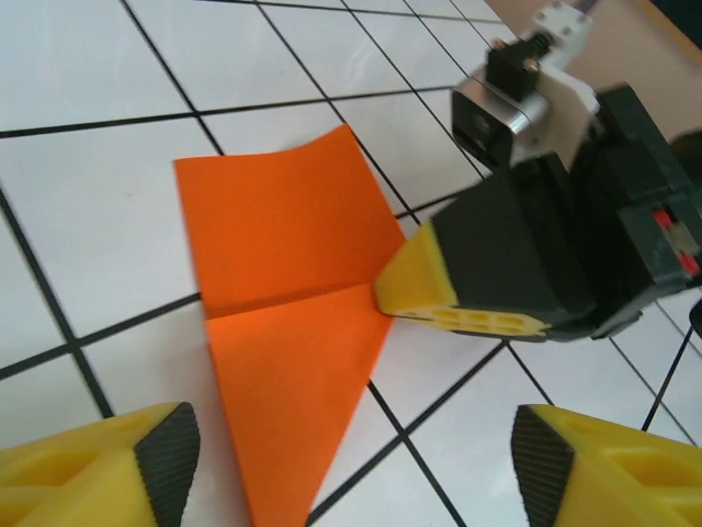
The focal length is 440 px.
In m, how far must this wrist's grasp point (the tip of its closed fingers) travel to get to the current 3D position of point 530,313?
0.08

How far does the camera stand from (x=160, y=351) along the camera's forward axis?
169 mm

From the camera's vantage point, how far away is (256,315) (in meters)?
0.19

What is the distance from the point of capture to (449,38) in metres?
0.46

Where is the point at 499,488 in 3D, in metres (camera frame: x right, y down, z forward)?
(0.073, 0.108, 0.209)

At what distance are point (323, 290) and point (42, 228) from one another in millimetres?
122

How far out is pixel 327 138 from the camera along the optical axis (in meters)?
0.28

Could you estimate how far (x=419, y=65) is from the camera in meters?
0.40

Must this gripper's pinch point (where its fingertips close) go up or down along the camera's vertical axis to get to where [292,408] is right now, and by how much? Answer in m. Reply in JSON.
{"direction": "down", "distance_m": 0.024}

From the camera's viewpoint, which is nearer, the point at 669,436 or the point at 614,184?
the point at 614,184

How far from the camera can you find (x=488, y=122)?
0.638 feet

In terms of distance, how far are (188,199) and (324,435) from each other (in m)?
0.13

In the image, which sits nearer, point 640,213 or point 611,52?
point 640,213

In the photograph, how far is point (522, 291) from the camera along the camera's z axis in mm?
146

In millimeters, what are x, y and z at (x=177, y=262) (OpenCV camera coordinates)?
(-76, -1, 191)

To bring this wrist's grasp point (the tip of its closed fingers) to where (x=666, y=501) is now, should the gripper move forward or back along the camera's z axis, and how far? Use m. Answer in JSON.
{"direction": "back", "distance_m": 0.037}

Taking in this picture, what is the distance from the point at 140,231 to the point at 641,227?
18.8 centimetres

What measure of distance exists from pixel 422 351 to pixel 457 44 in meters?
0.38

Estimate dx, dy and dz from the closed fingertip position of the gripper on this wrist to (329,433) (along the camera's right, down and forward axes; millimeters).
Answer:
(-10, 35, 87)

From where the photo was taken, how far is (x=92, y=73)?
0.725 ft

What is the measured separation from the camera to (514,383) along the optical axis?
0.818ft

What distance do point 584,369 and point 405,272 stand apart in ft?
0.61

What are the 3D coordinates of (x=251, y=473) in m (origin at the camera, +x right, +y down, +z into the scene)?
(-0.036, 0.077, 0.159)

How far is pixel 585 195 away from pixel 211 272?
154 mm

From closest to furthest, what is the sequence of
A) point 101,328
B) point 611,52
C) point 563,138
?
point 101,328, point 563,138, point 611,52

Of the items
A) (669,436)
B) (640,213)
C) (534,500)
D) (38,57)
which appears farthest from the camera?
(669,436)

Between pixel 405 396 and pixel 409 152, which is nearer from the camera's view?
pixel 405 396
